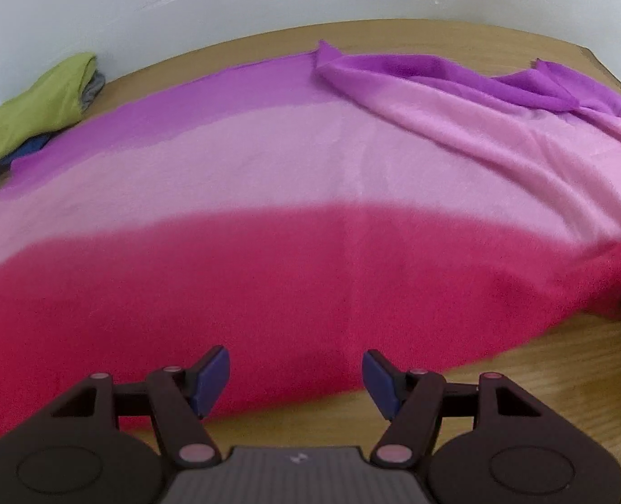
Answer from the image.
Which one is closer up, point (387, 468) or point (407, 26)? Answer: Point (387, 468).
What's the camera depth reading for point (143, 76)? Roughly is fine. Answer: 64 centimeters.
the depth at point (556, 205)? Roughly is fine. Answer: 23 centimeters.
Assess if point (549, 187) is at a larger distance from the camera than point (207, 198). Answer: Nope.
